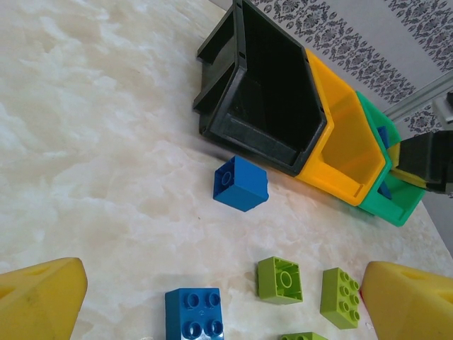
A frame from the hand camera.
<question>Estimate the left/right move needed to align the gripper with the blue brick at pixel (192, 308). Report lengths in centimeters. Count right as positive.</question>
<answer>-1.9</answer>
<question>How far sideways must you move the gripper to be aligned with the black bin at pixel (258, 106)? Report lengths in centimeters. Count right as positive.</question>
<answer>4.7</answer>
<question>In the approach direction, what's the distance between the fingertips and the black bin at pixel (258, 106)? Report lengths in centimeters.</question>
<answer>30.8</answer>
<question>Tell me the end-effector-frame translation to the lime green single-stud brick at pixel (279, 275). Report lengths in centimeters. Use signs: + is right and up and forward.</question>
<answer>(4.5, -10.4, 9.8)</answer>
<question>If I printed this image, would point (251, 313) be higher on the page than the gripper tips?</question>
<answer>no</answer>
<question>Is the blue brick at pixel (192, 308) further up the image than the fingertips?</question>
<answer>no</answer>
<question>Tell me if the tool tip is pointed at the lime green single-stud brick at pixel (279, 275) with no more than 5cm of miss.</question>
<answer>no</answer>
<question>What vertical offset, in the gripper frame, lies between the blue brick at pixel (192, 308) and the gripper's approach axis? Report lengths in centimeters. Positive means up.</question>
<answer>-7.6</answer>
